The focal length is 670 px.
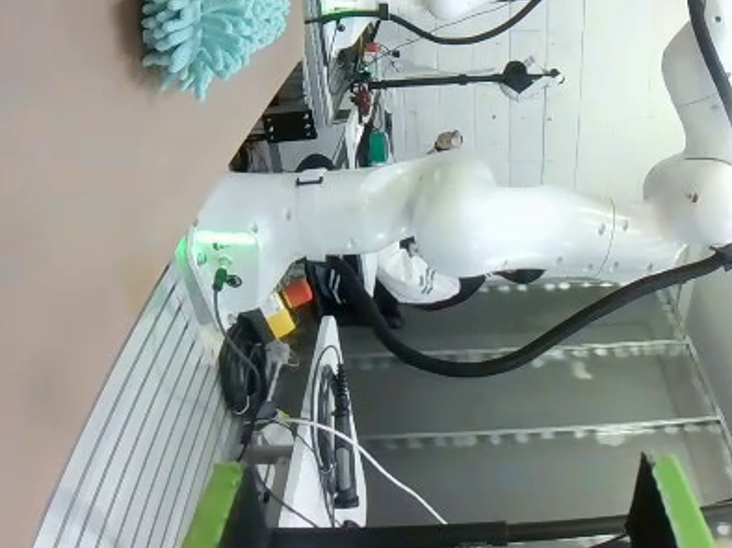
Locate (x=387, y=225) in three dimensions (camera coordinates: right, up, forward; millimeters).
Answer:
(25, 59, 816)

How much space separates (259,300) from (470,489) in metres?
2.40

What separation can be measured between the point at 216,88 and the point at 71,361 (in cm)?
31.0

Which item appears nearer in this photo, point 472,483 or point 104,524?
point 104,524

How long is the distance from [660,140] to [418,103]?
1203mm

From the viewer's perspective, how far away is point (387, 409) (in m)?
3.46

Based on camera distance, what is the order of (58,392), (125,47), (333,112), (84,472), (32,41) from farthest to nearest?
(333,112) → (84,472) → (125,47) → (58,392) → (32,41)

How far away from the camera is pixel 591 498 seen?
9.359 ft

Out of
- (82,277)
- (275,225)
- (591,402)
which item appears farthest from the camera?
(591,402)

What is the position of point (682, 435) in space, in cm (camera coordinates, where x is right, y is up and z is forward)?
(155.1, -79.8, 300.0)

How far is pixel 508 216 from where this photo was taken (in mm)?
759

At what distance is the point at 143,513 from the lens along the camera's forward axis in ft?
2.19

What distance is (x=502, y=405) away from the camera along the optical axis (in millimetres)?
3344

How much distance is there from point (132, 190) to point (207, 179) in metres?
0.14

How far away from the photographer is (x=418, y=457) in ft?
10.46

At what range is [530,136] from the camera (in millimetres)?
3089

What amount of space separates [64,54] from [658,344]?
3.64 m

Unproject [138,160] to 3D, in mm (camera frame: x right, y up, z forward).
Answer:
(-148, 73, 417)

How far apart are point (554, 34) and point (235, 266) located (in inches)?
94.11

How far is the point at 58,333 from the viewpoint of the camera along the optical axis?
1.052ft

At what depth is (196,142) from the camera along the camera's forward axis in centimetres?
51.7

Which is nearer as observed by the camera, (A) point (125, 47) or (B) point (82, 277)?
(B) point (82, 277)

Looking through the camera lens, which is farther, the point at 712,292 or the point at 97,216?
the point at 712,292
